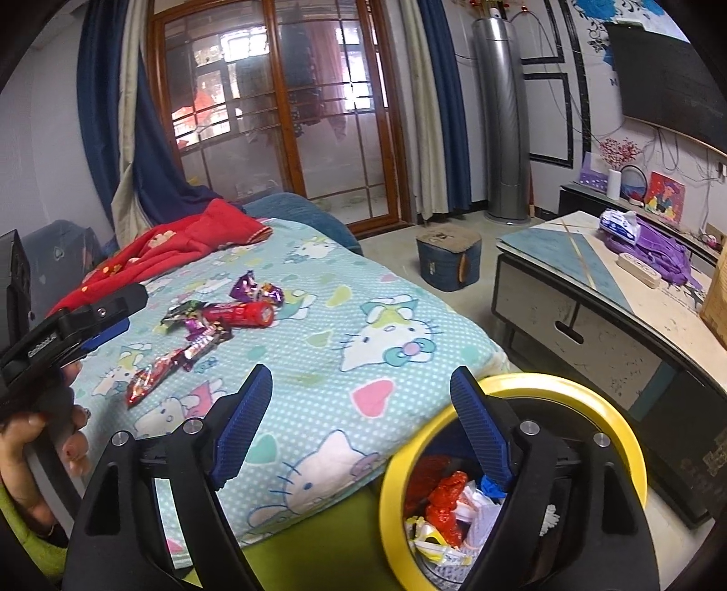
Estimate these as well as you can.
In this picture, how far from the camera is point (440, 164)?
1.82 meters
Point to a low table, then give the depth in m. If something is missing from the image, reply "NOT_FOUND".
(590, 291), 0.50 meters
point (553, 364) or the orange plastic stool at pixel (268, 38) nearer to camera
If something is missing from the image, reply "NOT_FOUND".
NOT_FOUND
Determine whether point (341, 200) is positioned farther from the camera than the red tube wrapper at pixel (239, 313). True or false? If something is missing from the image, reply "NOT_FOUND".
true
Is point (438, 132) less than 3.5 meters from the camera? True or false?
true
